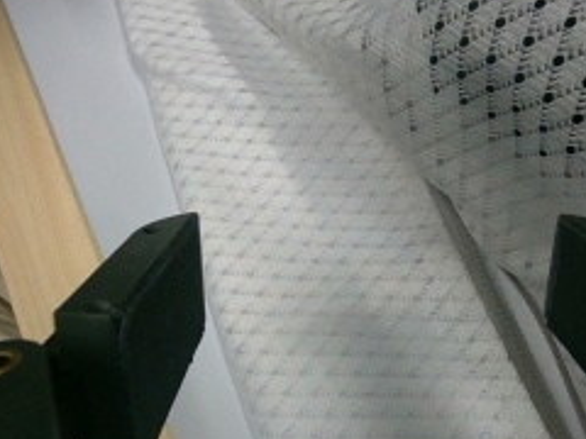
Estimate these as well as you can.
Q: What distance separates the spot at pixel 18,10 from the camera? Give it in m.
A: 0.224
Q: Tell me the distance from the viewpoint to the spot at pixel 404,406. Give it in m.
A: 0.154
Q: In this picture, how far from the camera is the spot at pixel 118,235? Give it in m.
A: 0.189
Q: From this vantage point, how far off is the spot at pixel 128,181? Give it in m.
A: 0.194
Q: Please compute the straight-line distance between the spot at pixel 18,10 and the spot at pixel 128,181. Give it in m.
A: 0.095
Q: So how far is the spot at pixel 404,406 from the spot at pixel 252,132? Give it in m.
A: 0.103
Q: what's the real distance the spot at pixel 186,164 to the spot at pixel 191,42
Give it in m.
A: 0.051
